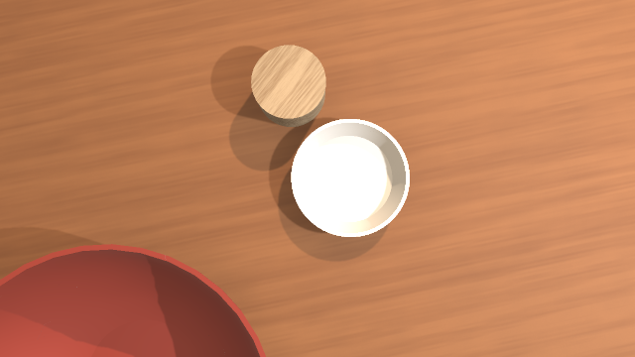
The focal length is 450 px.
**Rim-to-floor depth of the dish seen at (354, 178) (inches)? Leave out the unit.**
0.5

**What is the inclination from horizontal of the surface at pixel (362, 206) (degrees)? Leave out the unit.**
0

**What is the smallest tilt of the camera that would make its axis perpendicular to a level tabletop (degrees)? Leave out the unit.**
3

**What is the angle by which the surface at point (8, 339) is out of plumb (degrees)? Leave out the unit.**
35

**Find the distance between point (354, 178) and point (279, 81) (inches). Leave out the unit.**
3.4

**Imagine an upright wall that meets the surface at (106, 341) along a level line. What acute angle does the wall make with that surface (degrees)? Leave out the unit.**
89

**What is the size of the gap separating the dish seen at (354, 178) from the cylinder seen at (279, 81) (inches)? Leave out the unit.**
0.4

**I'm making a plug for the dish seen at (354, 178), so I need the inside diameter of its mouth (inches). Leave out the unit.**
3.0

